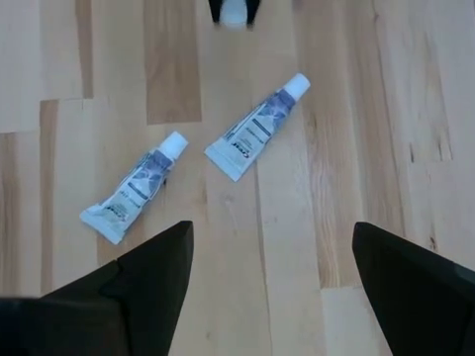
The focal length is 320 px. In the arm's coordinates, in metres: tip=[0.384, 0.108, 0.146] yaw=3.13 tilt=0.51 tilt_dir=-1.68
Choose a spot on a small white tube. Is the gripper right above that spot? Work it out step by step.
Small white tube: pixel (110, 216)
Where the gripper would land: (245, 231)
Offset right in the picture ≈ -0.105 m
Offset up in the picture ≈ 0.012 m
Picture right, in the arm's axes = (cos(yaw), sin(yaw)) = (cos(3.13), sin(3.13)) = (-1.000, 0.012)
Picture up, in the arm's axes = (-sin(yaw), cos(yaw)) = (-0.012, -1.000)
Move = offset right * picture right + offset up * picture up = -0.105 * (-1.000, 0.012) + 0.012 * (-0.012, -1.000) = (0.105, -0.013) m
Target = tip + move = (0.384, 0.108) + (0.105, -0.013) = (0.489, 0.095) m
Distance to move = sqrt(0.105^2 + (-0.013)^2) = 0.106 m
Lined up (within 0.02 m)? 0.106 >= 0.02, so no
